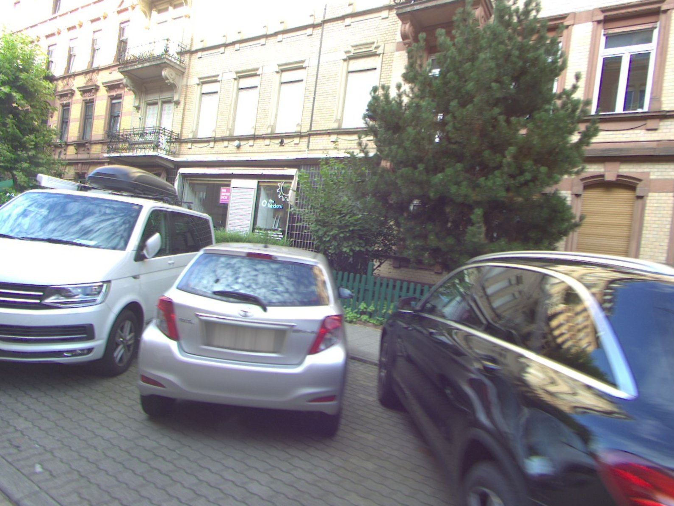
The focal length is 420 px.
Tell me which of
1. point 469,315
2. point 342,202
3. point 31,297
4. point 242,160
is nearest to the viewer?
point 469,315

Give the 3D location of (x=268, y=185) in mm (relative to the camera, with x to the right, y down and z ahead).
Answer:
(-2490, -2362, 15302)

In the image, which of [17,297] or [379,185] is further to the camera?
[379,185]

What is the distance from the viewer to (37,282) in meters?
3.67

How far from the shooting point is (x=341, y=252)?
32.9 ft

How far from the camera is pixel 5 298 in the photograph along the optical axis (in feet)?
12.3

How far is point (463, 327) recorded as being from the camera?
8.53ft

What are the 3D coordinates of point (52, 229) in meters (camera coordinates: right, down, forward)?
(-3.82, -0.30, 5.59)

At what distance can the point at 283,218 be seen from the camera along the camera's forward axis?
16.6 meters

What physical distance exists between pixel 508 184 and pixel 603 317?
6356 mm

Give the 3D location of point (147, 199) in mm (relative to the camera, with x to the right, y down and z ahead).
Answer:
(-2699, -725, 5957)

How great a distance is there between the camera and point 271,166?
49.2 feet

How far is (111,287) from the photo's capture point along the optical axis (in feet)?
13.3

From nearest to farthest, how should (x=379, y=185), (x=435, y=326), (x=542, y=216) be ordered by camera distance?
1. (x=435, y=326)
2. (x=542, y=216)
3. (x=379, y=185)

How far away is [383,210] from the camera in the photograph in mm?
8519

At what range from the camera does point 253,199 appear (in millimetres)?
15415

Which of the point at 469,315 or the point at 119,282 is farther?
the point at 119,282

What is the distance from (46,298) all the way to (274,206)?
12.5 m

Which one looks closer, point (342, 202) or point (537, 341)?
point (537, 341)

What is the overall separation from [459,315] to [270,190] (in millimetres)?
13722

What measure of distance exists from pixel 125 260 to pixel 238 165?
1197 cm

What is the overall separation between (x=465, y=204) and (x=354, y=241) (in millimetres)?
2672

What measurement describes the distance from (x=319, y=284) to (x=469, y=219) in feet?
18.6
